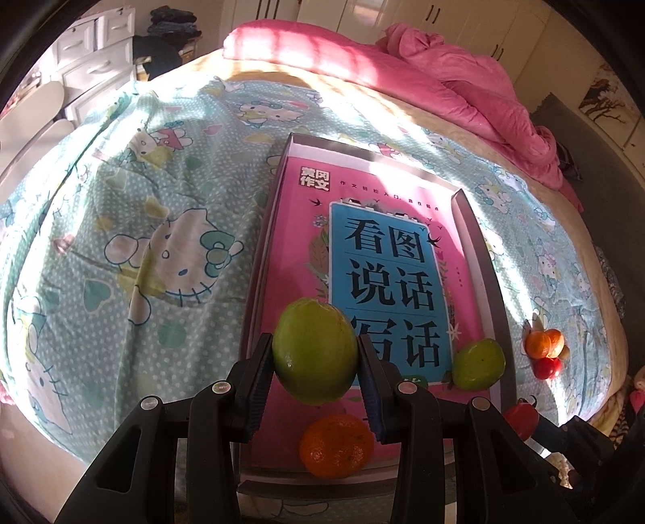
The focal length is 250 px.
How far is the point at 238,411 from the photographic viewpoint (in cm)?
6.8

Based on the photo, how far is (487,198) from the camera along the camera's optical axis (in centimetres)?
36.5

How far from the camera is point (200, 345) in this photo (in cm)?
13.7

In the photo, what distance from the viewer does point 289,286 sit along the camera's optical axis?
0.18 m

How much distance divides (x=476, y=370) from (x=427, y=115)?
0.63 metres

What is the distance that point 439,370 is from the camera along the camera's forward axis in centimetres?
17.6

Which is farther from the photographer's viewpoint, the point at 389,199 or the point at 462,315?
the point at 389,199

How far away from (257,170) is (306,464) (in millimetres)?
247

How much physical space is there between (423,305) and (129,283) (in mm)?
236

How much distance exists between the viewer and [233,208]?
19.9 cm

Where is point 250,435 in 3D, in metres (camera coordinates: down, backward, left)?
(0.050, -0.065, 0.021)

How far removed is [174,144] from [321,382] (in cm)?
28.9

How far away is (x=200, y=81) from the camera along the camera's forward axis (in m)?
0.30

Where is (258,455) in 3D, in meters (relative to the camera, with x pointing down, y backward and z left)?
(0.110, -0.121, 0.036)

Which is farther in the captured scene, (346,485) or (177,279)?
(177,279)

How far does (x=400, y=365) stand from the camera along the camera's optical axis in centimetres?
17.0

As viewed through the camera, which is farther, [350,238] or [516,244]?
[516,244]

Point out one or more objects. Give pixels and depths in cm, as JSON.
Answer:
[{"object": "mint polka-dot cartoon-cat sheet", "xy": [161, 250], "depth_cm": 16.6}]
